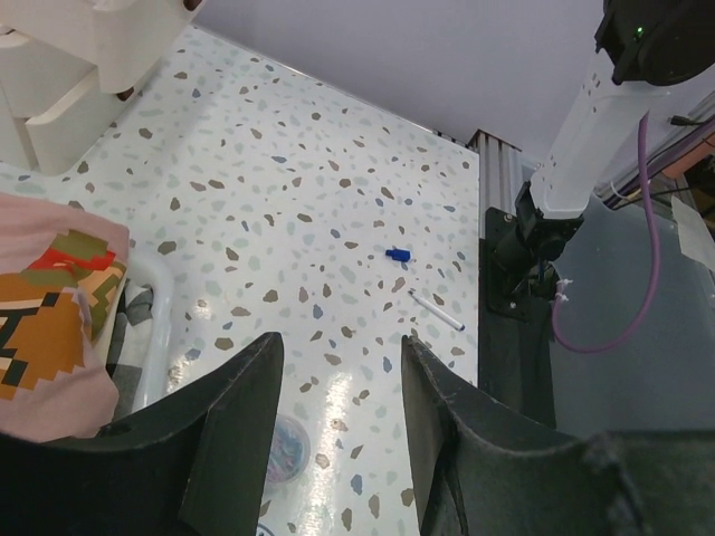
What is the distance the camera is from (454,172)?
748 millimetres

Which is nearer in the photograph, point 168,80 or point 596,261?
point 168,80

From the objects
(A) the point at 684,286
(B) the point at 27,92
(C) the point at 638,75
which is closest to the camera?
(C) the point at 638,75

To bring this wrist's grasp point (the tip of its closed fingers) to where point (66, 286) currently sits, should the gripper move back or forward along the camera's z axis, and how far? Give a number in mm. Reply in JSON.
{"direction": "forward", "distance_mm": 128}

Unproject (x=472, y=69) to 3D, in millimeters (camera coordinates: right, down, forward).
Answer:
(183, -343, 736)

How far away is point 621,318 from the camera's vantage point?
2.319 ft

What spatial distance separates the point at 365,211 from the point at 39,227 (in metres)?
0.395

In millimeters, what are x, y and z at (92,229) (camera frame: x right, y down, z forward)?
(-209, -32, 330)

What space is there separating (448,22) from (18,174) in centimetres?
62.1

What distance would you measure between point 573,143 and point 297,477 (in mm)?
439

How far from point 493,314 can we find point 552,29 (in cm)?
45.2

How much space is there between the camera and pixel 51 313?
0.839ft

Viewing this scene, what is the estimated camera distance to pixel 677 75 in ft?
1.153

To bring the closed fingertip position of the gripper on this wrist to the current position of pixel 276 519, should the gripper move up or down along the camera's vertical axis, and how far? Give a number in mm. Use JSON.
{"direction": "down", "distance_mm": 201}

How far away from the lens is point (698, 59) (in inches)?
13.38

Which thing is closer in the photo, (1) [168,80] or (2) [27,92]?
(2) [27,92]

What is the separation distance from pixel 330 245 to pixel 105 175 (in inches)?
10.89

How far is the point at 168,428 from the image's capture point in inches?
2.83

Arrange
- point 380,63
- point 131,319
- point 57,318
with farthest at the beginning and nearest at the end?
point 380,63 → point 131,319 → point 57,318

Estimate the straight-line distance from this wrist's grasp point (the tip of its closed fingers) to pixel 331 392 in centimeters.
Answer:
34.3

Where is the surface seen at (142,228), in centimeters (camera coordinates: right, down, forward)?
(-25.0, -4.9, 48.6)

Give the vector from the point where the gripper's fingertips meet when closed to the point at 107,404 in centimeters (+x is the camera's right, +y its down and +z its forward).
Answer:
(-14.5, 5.5, 10.9)

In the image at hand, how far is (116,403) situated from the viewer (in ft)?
0.875

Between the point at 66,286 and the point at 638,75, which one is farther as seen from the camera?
the point at 638,75

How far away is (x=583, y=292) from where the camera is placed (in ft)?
2.319

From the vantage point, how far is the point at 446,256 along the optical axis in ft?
2.099

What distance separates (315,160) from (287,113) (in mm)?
97
